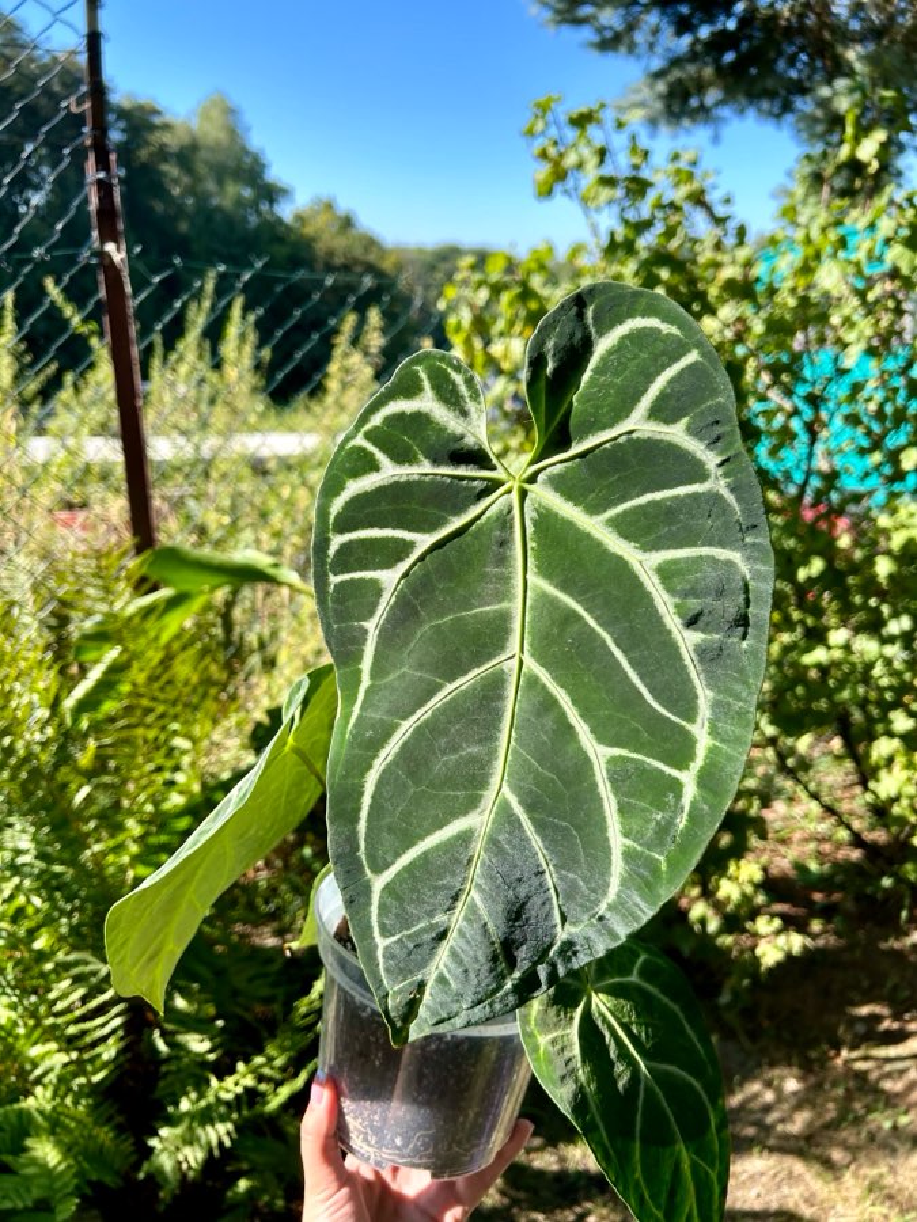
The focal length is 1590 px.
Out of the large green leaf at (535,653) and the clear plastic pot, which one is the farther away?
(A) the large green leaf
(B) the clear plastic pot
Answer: B
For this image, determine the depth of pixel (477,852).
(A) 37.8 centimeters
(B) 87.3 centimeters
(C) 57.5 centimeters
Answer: C
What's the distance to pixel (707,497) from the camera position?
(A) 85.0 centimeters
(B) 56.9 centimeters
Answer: B
